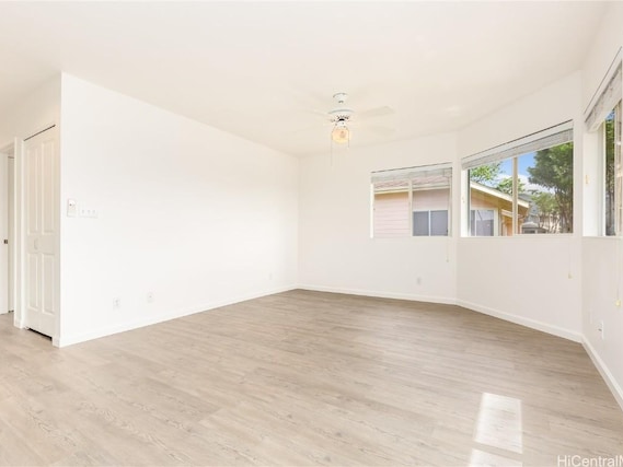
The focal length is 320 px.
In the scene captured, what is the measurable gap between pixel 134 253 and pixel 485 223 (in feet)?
15.6

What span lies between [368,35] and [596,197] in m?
2.59

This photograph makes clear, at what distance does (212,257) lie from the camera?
4.77 metres

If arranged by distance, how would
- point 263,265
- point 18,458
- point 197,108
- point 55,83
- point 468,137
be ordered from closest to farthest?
point 18,458 → point 55,83 → point 197,108 → point 468,137 → point 263,265

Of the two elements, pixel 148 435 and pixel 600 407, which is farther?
pixel 600 407

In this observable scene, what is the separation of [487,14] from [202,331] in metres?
3.87

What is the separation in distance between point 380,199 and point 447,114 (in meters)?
1.96

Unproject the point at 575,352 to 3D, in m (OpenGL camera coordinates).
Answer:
(2.38, -1.08, -3.03)

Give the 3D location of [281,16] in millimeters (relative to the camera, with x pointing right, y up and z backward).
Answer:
(-220, 1575, -2326)

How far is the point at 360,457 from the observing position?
5.18 feet

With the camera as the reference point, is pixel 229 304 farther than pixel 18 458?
Yes

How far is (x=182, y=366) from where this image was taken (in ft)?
8.55

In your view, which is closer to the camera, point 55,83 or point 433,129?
point 55,83

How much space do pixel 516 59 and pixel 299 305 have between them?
3.96m

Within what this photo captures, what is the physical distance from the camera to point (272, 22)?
2.38 meters

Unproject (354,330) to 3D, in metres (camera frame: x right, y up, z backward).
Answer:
(0.48, -1.11, -3.70)

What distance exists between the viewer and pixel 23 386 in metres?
2.21

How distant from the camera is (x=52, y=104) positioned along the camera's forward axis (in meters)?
3.16

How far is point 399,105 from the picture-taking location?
13.2 feet

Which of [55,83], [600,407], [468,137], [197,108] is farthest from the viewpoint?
[468,137]

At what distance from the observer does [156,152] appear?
12.9ft

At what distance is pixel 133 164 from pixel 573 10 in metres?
4.25

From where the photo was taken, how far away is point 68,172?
3.11m
